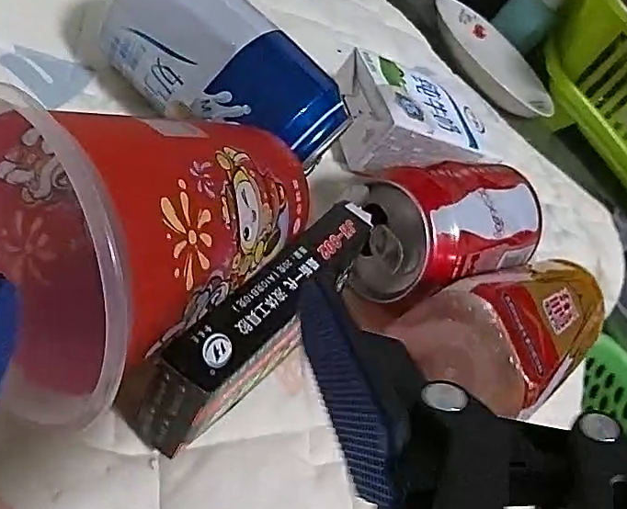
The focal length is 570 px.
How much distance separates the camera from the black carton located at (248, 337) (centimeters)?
16.2 centimeters
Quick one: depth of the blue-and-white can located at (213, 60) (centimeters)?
21.4 centimeters
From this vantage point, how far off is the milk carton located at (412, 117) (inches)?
11.9 inches
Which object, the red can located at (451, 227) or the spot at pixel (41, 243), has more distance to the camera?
The red can located at (451, 227)
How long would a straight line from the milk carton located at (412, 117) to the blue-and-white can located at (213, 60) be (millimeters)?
130 millimeters
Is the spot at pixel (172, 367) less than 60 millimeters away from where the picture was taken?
No
